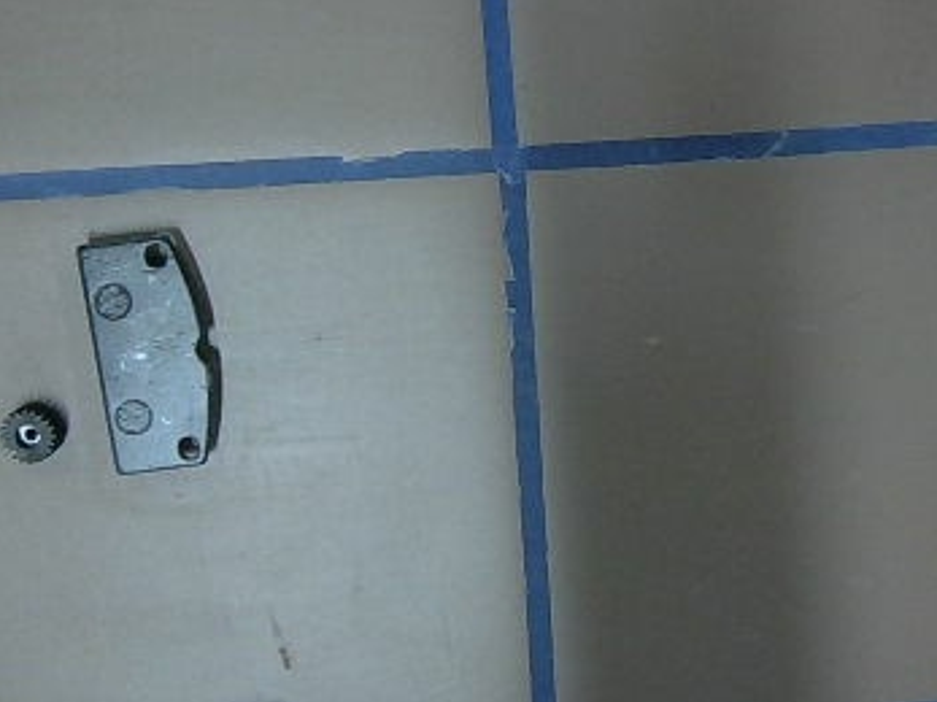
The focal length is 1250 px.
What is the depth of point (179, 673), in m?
0.503
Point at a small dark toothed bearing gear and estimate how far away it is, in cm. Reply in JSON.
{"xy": [33, 430], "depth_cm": 47.7}
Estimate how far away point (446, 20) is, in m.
0.470
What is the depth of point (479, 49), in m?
0.472
